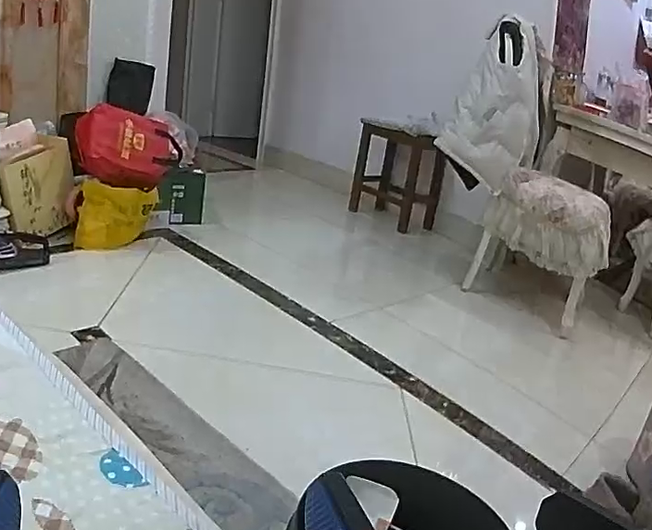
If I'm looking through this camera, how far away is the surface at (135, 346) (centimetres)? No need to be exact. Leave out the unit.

132

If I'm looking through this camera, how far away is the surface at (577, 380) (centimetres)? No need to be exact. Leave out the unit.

166

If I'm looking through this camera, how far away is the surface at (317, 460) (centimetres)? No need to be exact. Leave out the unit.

107

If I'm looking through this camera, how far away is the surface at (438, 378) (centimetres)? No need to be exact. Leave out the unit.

148

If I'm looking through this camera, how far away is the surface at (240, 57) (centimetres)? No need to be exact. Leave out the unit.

397

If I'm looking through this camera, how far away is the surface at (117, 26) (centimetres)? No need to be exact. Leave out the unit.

209

